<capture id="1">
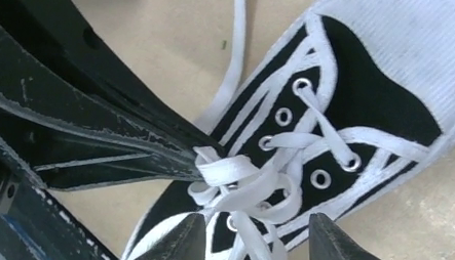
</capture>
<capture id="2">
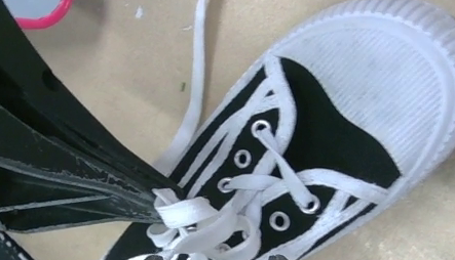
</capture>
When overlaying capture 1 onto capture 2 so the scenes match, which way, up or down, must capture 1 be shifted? down
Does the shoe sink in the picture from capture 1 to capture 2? yes
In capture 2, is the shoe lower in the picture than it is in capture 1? yes
